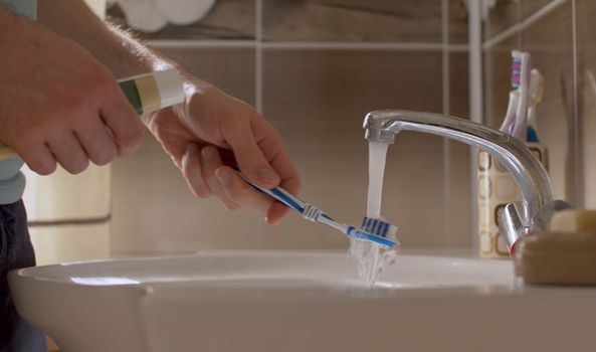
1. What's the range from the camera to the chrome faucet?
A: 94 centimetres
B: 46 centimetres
A
